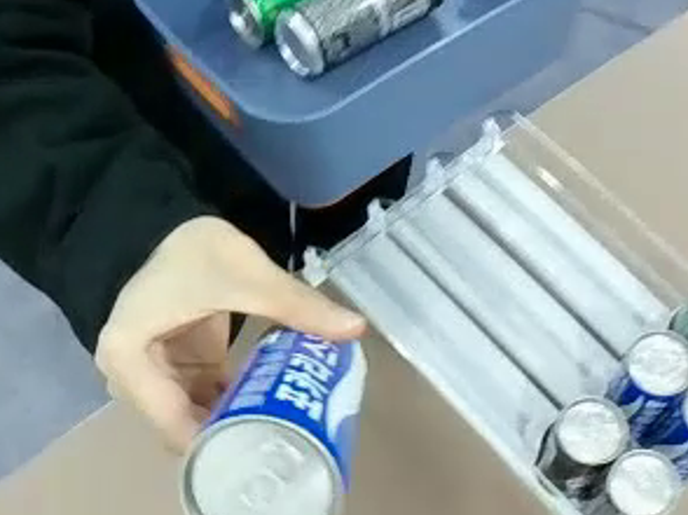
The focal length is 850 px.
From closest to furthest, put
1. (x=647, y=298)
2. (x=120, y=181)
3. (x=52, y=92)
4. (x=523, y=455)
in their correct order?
(x=120, y=181), (x=52, y=92), (x=523, y=455), (x=647, y=298)

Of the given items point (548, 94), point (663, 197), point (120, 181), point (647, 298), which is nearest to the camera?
point (120, 181)

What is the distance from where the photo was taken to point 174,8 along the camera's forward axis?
55.9cm

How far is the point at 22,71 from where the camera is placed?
1.599ft

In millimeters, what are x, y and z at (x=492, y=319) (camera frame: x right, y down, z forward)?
(134, 55, 751)

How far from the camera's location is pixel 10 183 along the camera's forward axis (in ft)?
1.506

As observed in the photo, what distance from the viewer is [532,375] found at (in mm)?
723

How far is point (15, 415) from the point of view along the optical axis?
1688 millimetres

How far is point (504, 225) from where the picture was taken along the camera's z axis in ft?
2.610

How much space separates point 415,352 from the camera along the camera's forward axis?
0.740 meters

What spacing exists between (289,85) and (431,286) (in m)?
0.274

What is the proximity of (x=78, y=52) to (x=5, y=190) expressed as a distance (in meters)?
0.120

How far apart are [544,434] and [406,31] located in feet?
1.051

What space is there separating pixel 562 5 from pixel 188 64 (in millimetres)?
251

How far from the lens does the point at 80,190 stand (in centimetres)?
45.0

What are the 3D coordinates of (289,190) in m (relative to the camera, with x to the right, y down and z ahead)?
(-0.035, -0.043, 0.534)

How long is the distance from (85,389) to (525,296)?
1213 mm

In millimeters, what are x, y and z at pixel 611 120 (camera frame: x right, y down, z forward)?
(282, -149, 854)

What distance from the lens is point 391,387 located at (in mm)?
733

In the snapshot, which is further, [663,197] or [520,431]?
[663,197]

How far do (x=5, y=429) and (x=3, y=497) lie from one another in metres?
1.056

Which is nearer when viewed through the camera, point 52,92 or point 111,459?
point 52,92
